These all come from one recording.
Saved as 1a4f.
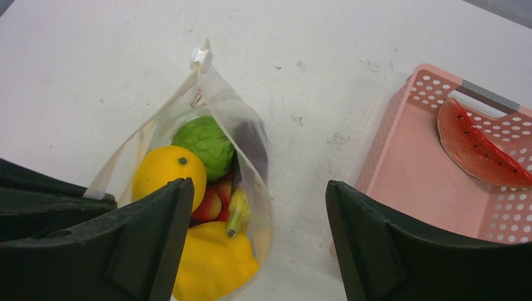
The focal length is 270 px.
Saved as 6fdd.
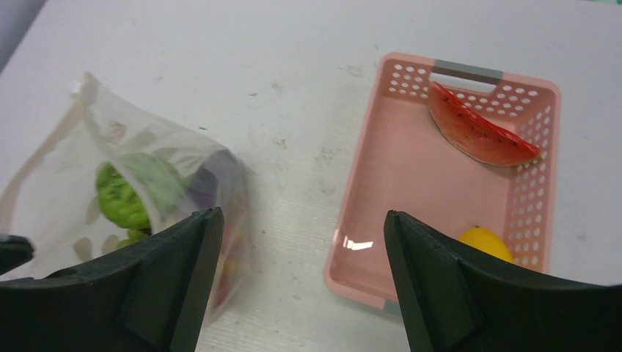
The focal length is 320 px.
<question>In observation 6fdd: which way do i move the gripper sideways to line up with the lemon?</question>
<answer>Right.</answer>
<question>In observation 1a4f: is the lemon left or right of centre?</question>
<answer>Left.</answer>
